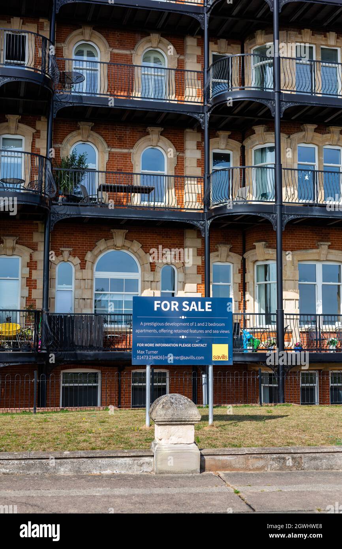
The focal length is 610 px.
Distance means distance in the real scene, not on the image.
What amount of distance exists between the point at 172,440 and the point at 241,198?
11.1 meters

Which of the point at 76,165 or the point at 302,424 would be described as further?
the point at 76,165

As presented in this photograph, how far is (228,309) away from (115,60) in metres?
11.1

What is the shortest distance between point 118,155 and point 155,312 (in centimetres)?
935

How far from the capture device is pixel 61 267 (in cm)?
1762

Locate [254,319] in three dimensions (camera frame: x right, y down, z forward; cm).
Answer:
(248, 134, 1814)

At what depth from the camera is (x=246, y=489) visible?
7.25m

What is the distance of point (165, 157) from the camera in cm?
1880

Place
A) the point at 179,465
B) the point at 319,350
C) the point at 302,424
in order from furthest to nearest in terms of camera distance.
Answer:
1. the point at 319,350
2. the point at 302,424
3. the point at 179,465

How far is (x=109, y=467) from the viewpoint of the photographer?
315 inches

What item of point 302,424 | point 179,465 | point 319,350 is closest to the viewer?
point 179,465

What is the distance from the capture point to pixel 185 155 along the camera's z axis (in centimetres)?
1883

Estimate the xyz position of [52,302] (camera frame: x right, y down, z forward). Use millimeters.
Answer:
(-3339, 783, 17250)

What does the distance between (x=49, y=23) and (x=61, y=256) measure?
272 inches

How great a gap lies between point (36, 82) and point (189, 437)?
1135 cm

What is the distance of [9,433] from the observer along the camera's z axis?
974 cm

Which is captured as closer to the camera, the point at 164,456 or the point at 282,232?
the point at 164,456

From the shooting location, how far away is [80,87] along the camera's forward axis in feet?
59.5

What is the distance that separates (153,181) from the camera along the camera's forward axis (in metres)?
18.3

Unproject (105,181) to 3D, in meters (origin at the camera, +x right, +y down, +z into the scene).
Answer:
(-1.91, -2.72, 17.92)

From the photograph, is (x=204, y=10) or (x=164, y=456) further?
(x=204, y=10)

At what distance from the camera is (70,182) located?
56.9 ft

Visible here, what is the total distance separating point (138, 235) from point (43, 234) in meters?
2.75
